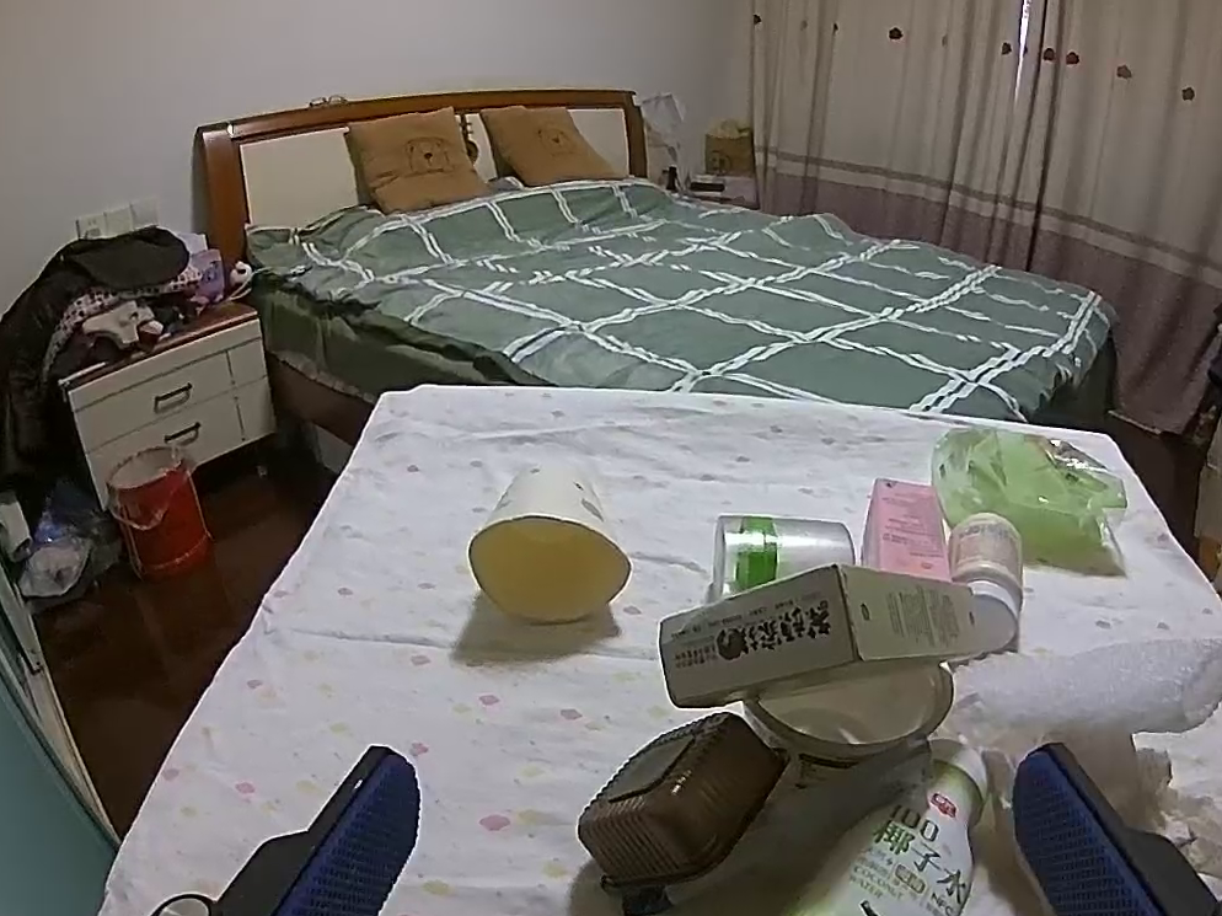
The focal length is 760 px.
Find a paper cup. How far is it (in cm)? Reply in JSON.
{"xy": [552, 562], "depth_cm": 38.5}
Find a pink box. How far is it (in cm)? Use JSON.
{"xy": [905, 530], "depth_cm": 41.4}
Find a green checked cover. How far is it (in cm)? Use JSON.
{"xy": [687, 309], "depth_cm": 154.0}
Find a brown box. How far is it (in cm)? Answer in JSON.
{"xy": [682, 812], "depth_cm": 23.6}
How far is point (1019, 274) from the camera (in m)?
2.19
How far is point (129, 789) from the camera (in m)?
1.06
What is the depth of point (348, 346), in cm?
154.8
